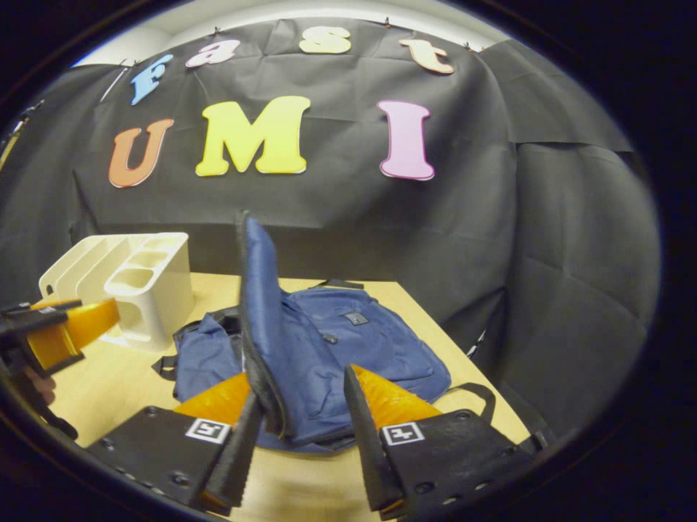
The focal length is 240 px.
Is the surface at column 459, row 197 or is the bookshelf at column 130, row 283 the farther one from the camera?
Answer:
surface at column 459, row 197
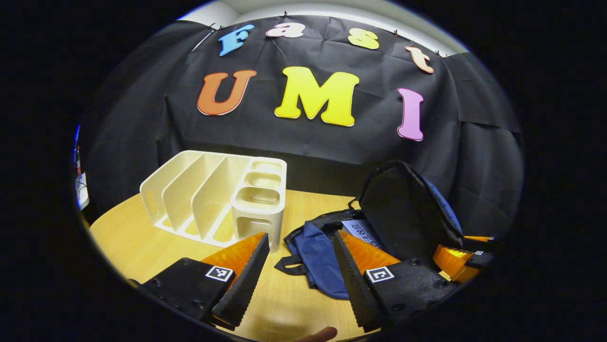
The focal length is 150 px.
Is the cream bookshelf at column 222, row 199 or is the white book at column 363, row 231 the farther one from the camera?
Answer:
cream bookshelf
